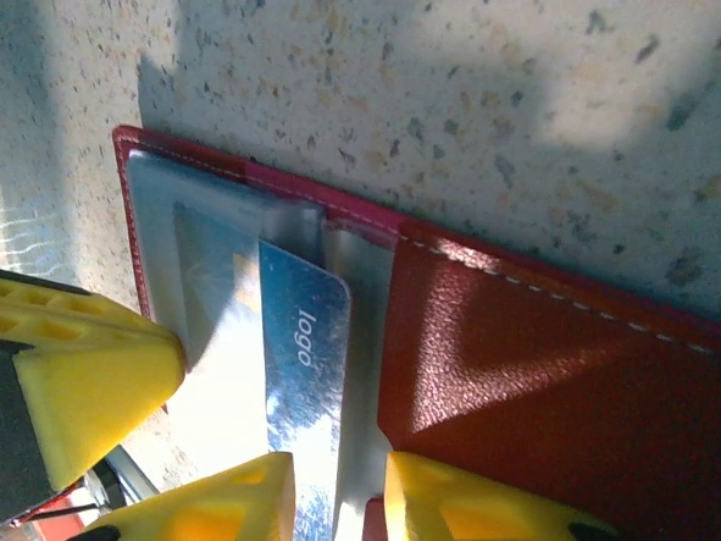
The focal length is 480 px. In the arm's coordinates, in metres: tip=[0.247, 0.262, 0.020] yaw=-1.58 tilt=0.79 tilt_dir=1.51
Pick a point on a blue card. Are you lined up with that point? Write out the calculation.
Blue card: at (304, 298)
Going straight down, the gripper lands at: (350, 467)
Offset right in the image ~ -0.008 m
Offset up in the image ~ 0.035 m
Image right, in the arm's axes = (cos(yaw), sin(yaw)) = (cos(-1.58), sin(-1.58)) = (-0.009, -1.000)
Image up, in the arm's axes = (-sin(yaw), cos(yaw)) = (1.000, -0.009)
Move = offset right * image right + offset up * image up = -0.008 * (-0.009, -1.000) + 0.035 * (1.000, -0.009) = (0.035, 0.008) m
New position = tip + move = (0.247, 0.262) + (0.035, 0.008) = (0.282, 0.270) m
Length of the move = sqrt(0.035**2 + 0.008**2) = 0.036 m
Lined up (within 0.02 m)? 0.036 >= 0.02, so no
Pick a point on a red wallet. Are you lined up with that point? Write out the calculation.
Red wallet: at (541, 379)
Going straight down, the gripper lands at: (350, 467)
Offset right in the image ~ 0.032 m
Offset up in the image ~ 0.033 m
Image right, in the arm's axes = (cos(yaw), sin(yaw)) = (cos(-1.58), sin(-1.58)) = (-0.009, -1.000)
Image up, in the arm's axes = (-sin(yaw), cos(yaw)) = (1.000, -0.009)
Move = offset right * image right + offset up * image up = 0.032 * (-0.009, -1.000) + 0.033 * (1.000, -0.009) = (0.033, -0.032) m
New position = tip + move = (0.247, 0.262) + (0.033, -0.032) = (0.280, 0.230) m
Length of the move = sqrt(0.033**2 + (-0.032)**2) = 0.046 m
Lined up (within 0.02 m)? 0.046 >= 0.02, so no
